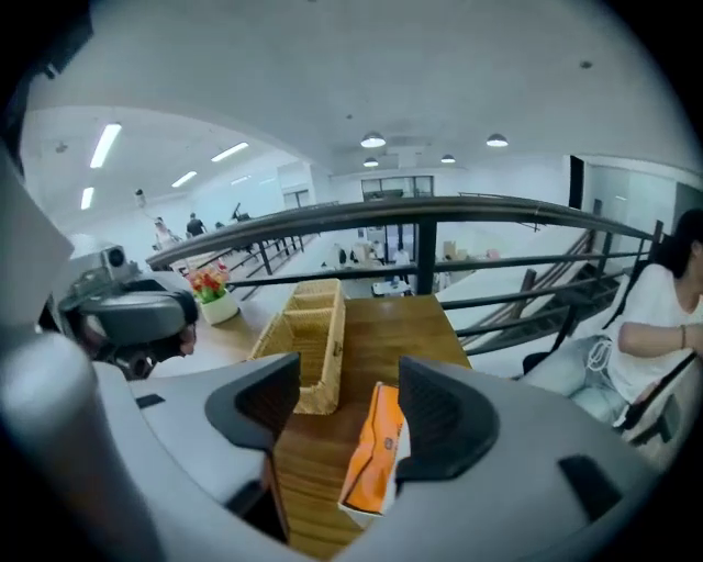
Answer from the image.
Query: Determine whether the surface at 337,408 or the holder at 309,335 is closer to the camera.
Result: The surface at 337,408, it seems.
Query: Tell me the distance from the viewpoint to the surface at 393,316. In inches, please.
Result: Depth: 17.1 inches.
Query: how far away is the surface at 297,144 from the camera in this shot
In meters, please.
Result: Depth: 2.920 meters.
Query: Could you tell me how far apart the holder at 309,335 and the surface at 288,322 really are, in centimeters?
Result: approx 6.0 centimeters
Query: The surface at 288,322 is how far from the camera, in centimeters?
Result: Approximately 36.4 centimeters.
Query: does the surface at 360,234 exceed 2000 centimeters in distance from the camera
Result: No.
